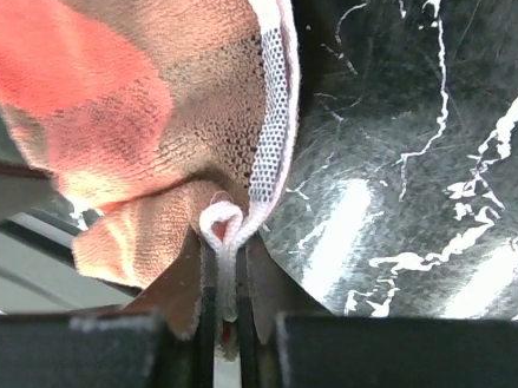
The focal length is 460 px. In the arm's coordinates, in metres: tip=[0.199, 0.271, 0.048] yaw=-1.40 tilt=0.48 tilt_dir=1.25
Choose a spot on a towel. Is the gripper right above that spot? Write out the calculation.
Towel: at (117, 11)
Where the gripper would land: (271, 162)
Error right in the image ≈ -0.049 m
Error up in the image ≈ 0.056 m
Image right, in the arm's axes = (cos(yaw), sin(yaw)) = (cos(-1.40), sin(-1.40)) = (0.170, -0.985)
Image up, in the arm's axes = (-sin(yaw), cos(yaw)) = (0.985, 0.170)
Move = error right × image right + error up × image up = -0.049 × (0.170, -0.985) + 0.056 × (0.985, 0.170) = (0.047, 0.058) m
New position = tip + move = (0.199, 0.271) + (0.047, 0.058) = (0.246, 0.329) m
Distance to move = √(0.047² + 0.058²) = 0.075 m
Lined up (within 0.02 m)? 0.075 ≥ 0.02, so no
